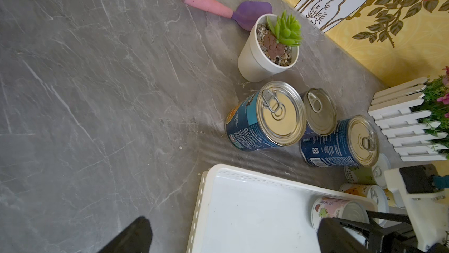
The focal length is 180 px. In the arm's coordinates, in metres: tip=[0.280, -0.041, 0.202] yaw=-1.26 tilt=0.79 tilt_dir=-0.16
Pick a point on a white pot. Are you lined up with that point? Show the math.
White pot: pixel (257, 68)
Where the gripper would land, going straight down: (177, 190)
Offset right in the picture ≈ 0.118 m
Offset up in the picture ≈ 0.190 m
Picture right, in the arm's axes = (cos(yaw), sin(yaw)) = (cos(-1.26), sin(-1.26)) = (0.306, -0.952)
Picture up, in the arm's axes = (-sin(yaw), cos(yaw)) = (0.952, 0.306)
Move = offset right × picture right + offset up × picture up = 0.118 × (0.306, -0.952) + 0.190 × (0.952, 0.306) = (0.217, -0.054) m
New position = tip + move = (0.280, -0.041) + (0.217, -0.054) = (0.497, -0.095) m
Length of the move = √(0.217² + (-0.054)²) = 0.224 m
Lined up (within 0.02 m)? 0.224 ≥ 0.02, so no
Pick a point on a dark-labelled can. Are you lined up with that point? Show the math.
Dark-labelled can: pixel (266, 123)
Where the gripper would land, going straight down: (177, 190)
Offset right in the picture ≈ 0.093 m
Offset up in the picture ≈ 0.083 m
Picture right, in the arm's axes = (cos(yaw), sin(yaw)) = (cos(-1.26), sin(-1.26)) = (0.306, -0.952)
Picture up, in the arm's axes = (-sin(yaw), cos(yaw)) = (0.952, 0.306)
Move = offset right × picture right + offset up × picture up = 0.093 × (0.306, -0.952) + 0.083 × (0.952, 0.306) = (0.107, -0.063) m
New position = tip + move = (0.280, -0.041) + (0.107, -0.063) = (0.387, -0.104) m
Length of the move = √(0.107² + (-0.063)²) = 0.124 m
Lined up (within 0.02 m)? 0.124 ≥ 0.02, so no
